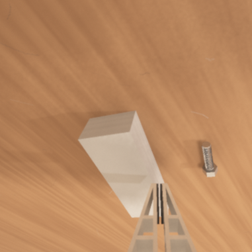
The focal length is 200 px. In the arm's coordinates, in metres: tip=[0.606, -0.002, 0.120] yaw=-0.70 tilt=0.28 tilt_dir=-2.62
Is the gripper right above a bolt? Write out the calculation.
Bolt: pixel (209, 164)
Spot straight below the gripper: (161, 155)
Gap right in the image ≈ 0.034 m
Gap up in the image ≈ 0.002 m
Image right, in the arm's axes = (cos(yaw), sin(yaw)) = (cos(-0.70), sin(-0.70)) = (0.765, -0.644)
Image up, in the arm's axes = (-sin(yaw), cos(yaw)) = (0.644, 0.765)
Move = gap right * image right + gap up * image up = 0.034 * (0.765, -0.644) + 0.002 * (0.644, 0.765) = (0.027, -0.020) m
Goal = tip + move = (0.606, -0.002) + (0.027, -0.020) = (0.633, -0.022) m
Distance to move = sqrt(0.027^2 + (-0.020)^2) = 0.034 m
Lined up (within 0.02 m)? 0.034 >= 0.02, so no
